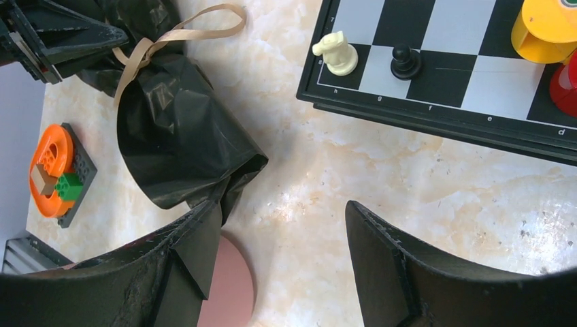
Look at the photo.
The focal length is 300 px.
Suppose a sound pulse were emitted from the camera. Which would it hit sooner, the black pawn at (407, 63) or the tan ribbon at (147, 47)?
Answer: The black pawn.
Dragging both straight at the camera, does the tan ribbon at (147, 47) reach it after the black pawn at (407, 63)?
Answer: Yes.
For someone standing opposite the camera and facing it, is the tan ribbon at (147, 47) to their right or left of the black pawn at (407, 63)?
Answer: Right.
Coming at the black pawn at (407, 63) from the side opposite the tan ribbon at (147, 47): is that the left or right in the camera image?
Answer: Right.
